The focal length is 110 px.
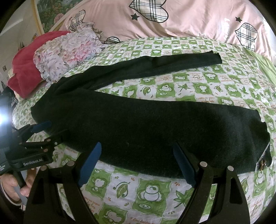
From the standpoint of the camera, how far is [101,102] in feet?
0.675

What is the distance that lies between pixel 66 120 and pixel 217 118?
27.7 cm

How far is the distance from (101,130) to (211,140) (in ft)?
0.515

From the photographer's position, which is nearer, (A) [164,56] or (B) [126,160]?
(B) [126,160]

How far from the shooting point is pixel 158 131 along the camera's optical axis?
0.135m

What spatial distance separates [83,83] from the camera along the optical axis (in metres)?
0.292

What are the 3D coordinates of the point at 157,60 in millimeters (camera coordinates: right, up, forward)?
(63, 170, 301)

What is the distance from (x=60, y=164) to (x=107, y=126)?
0.130 metres

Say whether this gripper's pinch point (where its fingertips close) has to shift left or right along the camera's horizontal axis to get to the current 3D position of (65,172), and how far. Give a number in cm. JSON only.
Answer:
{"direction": "left", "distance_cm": 5.3}

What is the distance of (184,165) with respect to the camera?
0.253 feet

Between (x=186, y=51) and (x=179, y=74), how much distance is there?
0.175 m

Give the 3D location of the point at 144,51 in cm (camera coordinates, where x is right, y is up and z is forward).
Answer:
(2.7, 24.1, 36.2)

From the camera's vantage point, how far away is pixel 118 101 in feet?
0.634

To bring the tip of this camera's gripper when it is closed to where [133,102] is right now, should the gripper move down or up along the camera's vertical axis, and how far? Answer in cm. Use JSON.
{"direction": "up", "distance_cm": 5.7}

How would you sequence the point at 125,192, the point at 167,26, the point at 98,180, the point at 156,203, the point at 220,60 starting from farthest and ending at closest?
the point at 167,26, the point at 220,60, the point at 98,180, the point at 125,192, the point at 156,203

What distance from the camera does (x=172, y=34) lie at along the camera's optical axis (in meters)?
0.384

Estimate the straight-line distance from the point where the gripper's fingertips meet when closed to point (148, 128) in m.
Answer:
0.026

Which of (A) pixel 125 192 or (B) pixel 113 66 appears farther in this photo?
(B) pixel 113 66

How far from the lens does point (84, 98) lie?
0.227 metres

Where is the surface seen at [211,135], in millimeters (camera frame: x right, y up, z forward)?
(92, -27, 106)

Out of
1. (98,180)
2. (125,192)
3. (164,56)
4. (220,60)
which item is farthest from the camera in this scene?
(164,56)

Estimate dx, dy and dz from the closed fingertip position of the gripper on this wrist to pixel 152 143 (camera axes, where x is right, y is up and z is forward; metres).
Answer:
(0.017, -0.001, -0.001)

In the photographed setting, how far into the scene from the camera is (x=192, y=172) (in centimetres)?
6.3

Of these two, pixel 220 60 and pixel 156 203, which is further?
pixel 220 60

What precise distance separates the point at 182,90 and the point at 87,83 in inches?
10.45

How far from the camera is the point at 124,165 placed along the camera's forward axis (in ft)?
0.405

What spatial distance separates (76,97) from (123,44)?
370mm
